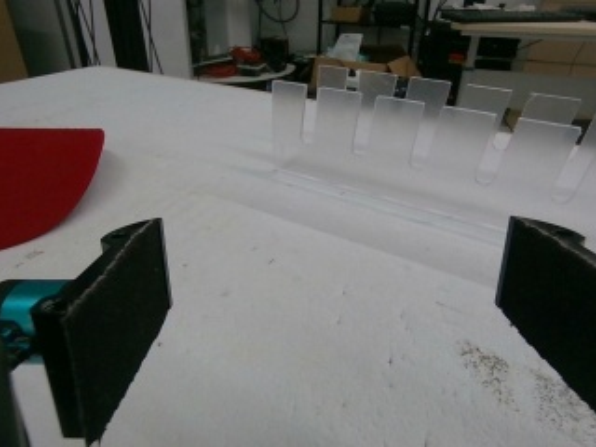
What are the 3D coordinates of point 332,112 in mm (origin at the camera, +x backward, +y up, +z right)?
(-260, 71, 22)

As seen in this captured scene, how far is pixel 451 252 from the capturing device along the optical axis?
22.2 centimetres

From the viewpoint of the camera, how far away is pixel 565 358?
80 mm

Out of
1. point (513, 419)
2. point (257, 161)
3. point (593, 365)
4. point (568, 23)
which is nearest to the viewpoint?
point (593, 365)

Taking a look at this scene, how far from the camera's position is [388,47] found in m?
2.72

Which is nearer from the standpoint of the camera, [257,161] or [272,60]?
[257,161]

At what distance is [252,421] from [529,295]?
97mm

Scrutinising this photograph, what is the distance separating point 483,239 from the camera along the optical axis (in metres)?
0.23

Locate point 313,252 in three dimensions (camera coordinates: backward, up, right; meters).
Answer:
(-0.220, -0.016, 0.008)

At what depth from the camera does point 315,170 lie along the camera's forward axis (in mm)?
293

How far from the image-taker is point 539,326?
0.288ft

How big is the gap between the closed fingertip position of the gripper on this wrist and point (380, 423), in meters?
0.07

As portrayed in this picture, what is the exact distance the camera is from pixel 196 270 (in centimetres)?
20.5

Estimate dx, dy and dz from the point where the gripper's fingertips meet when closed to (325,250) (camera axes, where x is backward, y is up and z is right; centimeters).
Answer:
(-10.9, -0.8, 0.8)

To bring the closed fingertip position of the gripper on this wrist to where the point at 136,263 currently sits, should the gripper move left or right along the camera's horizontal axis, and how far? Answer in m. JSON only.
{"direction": "left", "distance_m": 0.039}

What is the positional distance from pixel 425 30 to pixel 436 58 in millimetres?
250

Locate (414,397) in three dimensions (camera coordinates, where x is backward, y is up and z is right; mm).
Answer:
(-146, -63, 42)

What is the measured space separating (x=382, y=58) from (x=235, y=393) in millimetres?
2791

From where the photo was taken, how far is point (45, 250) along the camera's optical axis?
0.22m

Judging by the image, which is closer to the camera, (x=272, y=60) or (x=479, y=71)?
(x=479, y=71)

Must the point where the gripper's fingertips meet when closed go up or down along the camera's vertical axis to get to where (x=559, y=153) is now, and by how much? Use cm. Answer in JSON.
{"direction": "up", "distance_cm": 4.1}

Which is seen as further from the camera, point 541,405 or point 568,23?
point 568,23

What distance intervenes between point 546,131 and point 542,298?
0.492 ft

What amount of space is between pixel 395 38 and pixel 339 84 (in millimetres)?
2980

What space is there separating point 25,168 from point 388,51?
9.000ft

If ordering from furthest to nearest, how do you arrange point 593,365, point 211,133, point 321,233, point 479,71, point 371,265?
point 479,71 > point 211,133 > point 321,233 > point 371,265 > point 593,365

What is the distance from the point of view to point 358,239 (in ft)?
0.76
